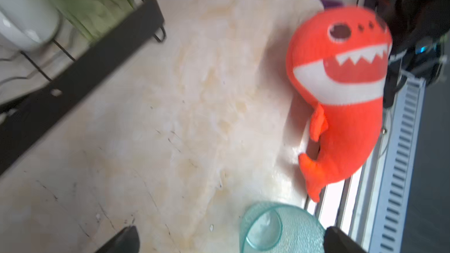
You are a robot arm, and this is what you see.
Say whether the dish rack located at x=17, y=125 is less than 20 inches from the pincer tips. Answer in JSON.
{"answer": true}
